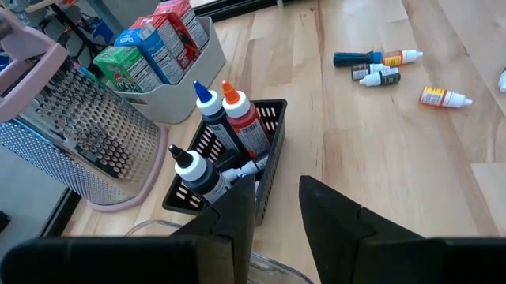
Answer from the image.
1. Left/right offset of the basket at [182, 201] with respect to the end effector? No need to be exact. Spell it out.
left by four inches
2. Left/right offset of the small white-capped bottle at [438, 97] with respect to the end effector? No need to be exact. Spell it out.
right by eight inches
3. Along the approach direction, how far must the gripper still advance to reach the small white-capped bottle at [438, 97]? No need to be exact. Spell it out.
eight inches
4. how far till the fingertips are even with the basket at [182, 201]
No need to be exact. Spell it out.
six inches
